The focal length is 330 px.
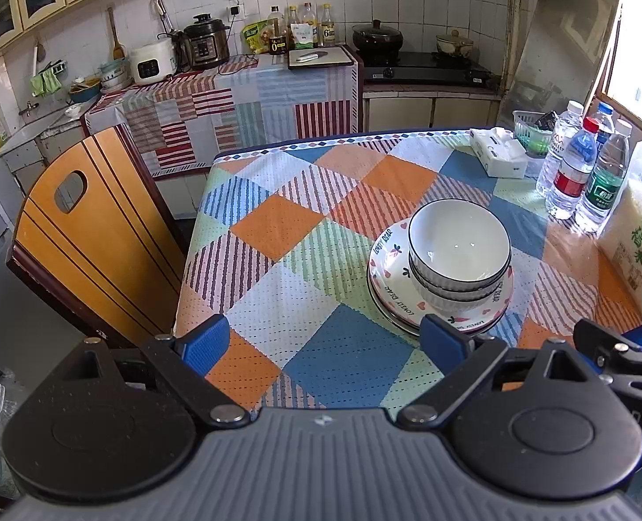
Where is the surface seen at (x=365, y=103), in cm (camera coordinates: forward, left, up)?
(137.8, -20.4, 72.0)

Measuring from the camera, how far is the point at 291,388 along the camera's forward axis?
0.367m

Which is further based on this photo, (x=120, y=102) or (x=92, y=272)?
(x=120, y=102)

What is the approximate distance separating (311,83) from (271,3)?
59.7 cm

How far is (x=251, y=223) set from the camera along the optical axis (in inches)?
22.32

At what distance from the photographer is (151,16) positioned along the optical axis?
121.6 centimetres

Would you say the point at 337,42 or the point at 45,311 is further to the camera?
the point at 337,42

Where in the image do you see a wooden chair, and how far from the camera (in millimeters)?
(93, 243), 507 millimeters

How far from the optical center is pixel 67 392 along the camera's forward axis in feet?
0.183

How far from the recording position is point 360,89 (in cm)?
132.0

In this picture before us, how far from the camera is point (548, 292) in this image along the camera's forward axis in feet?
1.367

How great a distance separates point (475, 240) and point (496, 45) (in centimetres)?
161.6

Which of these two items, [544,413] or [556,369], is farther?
[556,369]

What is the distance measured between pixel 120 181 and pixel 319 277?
472 mm

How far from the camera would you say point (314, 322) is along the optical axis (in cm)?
42.7

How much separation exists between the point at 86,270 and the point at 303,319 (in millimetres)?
399

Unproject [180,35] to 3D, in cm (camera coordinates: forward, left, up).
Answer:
(126.3, 71.9, 112.8)

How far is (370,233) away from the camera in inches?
20.90
